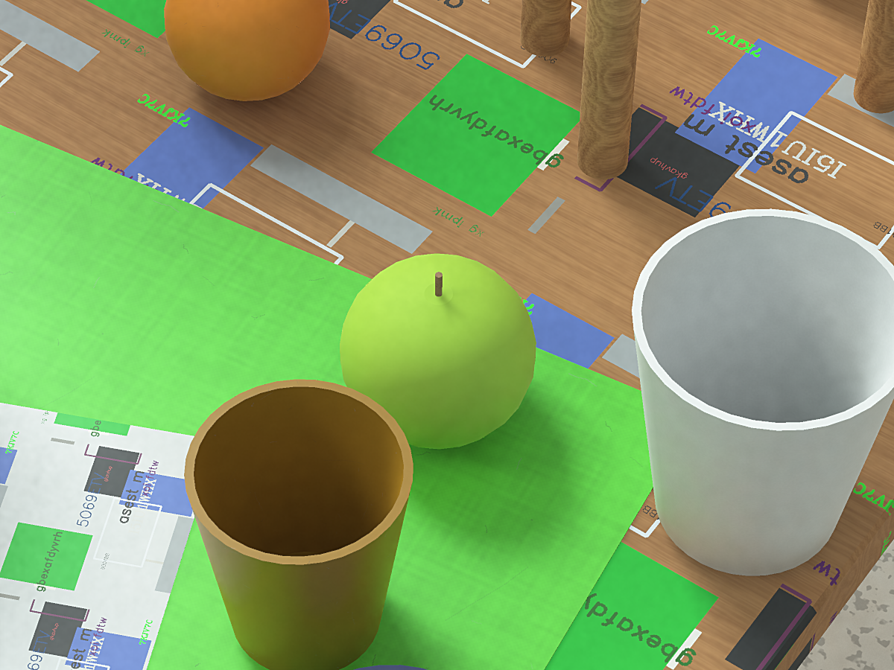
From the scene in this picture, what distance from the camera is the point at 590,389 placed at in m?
1.066

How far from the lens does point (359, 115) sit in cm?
114.8

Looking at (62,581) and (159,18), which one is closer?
(62,581)

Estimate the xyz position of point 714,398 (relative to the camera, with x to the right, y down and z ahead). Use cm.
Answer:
(9.3, 2.2, 103.9)

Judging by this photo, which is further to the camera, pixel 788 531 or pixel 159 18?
pixel 159 18

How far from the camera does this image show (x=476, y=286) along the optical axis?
1.016m

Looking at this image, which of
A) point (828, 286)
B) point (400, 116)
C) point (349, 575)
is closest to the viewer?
point (349, 575)

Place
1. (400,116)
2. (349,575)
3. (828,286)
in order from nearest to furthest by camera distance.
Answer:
(349,575) < (828,286) < (400,116)

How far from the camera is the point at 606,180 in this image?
1.128 m

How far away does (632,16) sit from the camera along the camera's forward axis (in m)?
1.064

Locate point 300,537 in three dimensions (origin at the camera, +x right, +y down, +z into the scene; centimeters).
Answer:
(-5.0, 6.9, 101.1)

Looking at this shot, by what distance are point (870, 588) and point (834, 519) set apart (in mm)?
936

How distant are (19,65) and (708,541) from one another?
1.138 feet

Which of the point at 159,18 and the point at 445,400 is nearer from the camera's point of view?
the point at 445,400

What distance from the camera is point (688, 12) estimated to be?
1.184 meters

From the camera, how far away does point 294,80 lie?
3.711 ft

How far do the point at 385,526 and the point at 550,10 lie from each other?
0.294 metres

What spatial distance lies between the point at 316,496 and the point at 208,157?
0.189 m

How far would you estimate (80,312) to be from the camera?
108.6 cm

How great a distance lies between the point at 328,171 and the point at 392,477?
204 mm

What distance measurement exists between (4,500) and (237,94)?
0.191 meters

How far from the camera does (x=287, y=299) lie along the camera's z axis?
3.577ft

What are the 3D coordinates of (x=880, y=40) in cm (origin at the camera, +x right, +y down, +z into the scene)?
(16.3, -11.1, 112.2)
